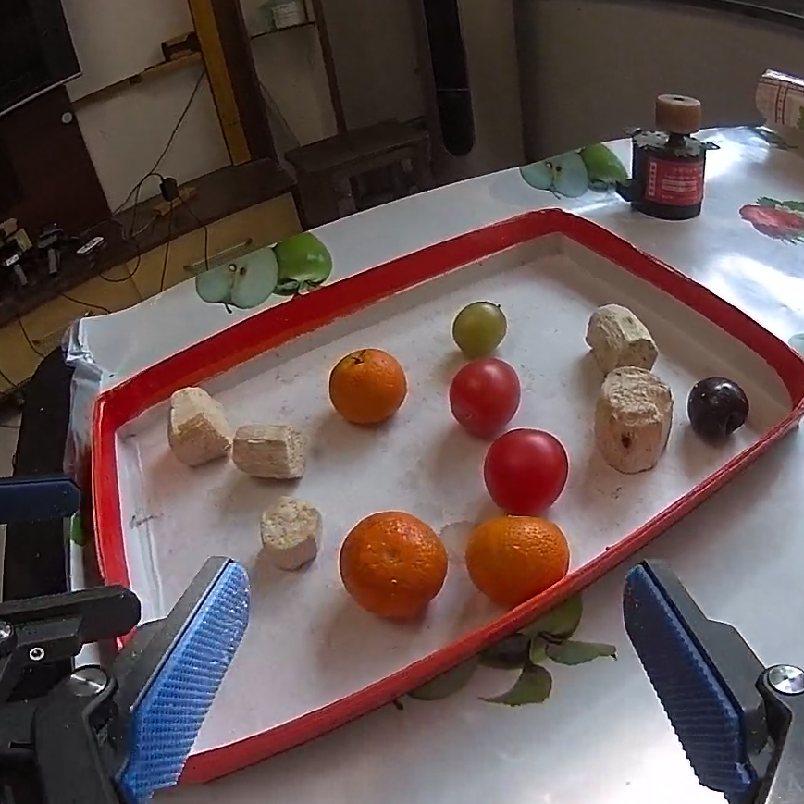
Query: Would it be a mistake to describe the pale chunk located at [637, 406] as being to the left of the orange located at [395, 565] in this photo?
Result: Yes.
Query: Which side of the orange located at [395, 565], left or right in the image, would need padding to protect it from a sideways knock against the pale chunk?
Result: Right.
